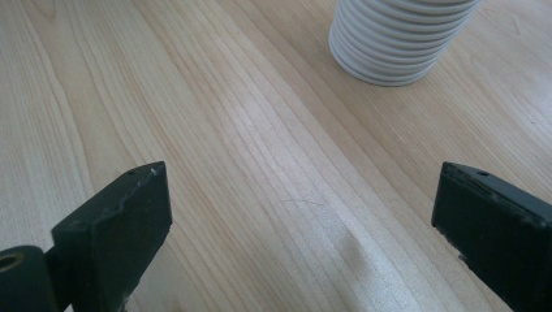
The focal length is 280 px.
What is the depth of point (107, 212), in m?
0.06
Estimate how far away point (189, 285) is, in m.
0.13
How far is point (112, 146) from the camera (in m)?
0.15
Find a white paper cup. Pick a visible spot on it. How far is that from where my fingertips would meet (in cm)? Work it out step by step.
Where the fingertips would meet: at (297, 172), depth ≈ 11.2 cm
White paper cup: at (392, 35), depth ≈ 14.7 cm
Ahead = object depth - fingertip depth = 14.7 - 11.2 = 3.5 cm
Right of the fingertips ≈ 5.2 cm
Down from the fingertips ≈ -6.9 cm
Total distance = √(ahead² + right² + down²) = √(3.5² + 5.2² + (-6.9)²) = 9.3 cm
